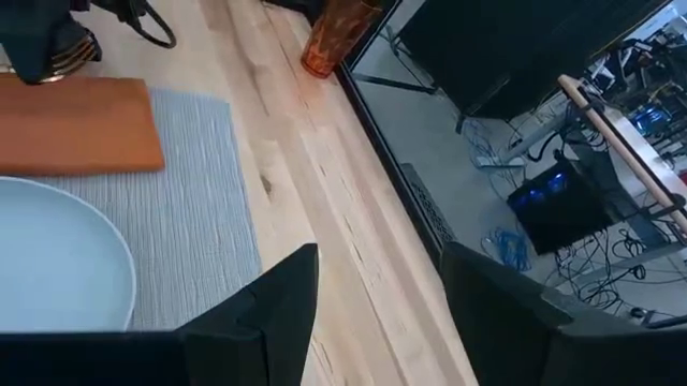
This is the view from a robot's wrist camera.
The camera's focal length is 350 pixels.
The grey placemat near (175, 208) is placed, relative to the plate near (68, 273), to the right in this shot.
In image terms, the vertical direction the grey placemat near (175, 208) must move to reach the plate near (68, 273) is down.
